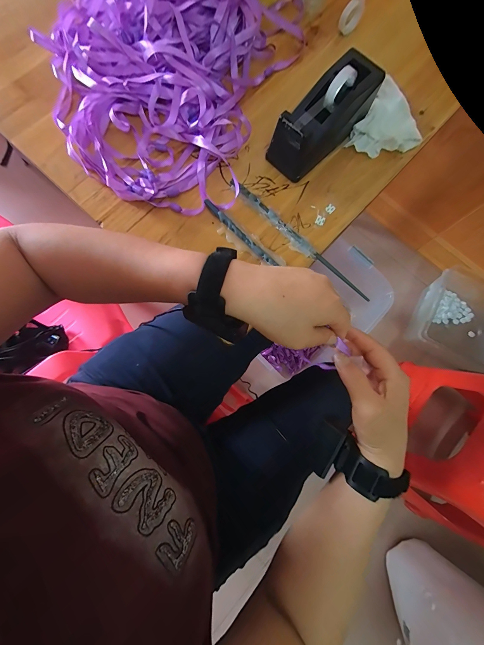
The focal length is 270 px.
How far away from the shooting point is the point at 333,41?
0.425 meters

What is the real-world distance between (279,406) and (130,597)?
14.18 inches

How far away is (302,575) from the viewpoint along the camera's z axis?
28.4 cm

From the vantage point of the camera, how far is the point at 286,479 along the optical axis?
38.3cm

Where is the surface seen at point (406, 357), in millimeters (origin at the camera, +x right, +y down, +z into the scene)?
(646, 140, 1070)

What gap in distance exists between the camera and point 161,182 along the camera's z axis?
14.17 inches

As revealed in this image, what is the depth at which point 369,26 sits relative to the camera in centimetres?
42.9

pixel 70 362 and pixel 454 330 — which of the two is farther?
pixel 454 330

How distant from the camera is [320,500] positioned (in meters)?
0.315

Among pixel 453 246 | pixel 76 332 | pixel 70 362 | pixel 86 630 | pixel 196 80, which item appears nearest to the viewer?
pixel 86 630

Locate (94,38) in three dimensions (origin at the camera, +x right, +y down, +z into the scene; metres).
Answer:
(-0.202, -0.389, 0.372)

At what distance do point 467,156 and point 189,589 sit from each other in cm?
112.2

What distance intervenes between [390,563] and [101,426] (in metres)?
1.188

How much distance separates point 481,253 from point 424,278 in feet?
0.624

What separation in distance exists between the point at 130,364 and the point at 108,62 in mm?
433

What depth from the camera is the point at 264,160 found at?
377mm

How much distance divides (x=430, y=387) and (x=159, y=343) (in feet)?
2.761

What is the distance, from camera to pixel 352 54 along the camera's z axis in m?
0.334

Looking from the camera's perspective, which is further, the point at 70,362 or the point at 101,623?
the point at 70,362

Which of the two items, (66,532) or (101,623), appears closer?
(101,623)

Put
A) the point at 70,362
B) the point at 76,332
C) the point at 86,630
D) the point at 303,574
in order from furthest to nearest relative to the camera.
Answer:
1. the point at 76,332
2. the point at 70,362
3. the point at 303,574
4. the point at 86,630

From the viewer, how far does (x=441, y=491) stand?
1.981 ft

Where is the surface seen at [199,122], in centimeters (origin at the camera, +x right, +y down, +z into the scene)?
(-5.5, -26.0, 35.4)
